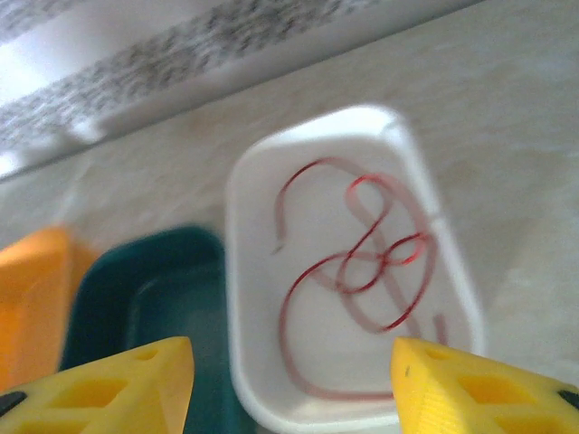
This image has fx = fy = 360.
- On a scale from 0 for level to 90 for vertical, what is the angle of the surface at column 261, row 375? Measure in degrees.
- 85 degrees.
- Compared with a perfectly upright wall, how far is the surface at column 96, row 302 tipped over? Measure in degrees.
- 4 degrees.
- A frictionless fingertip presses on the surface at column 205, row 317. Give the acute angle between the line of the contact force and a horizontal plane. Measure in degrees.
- 88 degrees.
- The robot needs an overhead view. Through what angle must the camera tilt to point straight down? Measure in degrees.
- 36 degrees.
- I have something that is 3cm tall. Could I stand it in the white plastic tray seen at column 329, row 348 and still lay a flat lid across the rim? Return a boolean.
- True
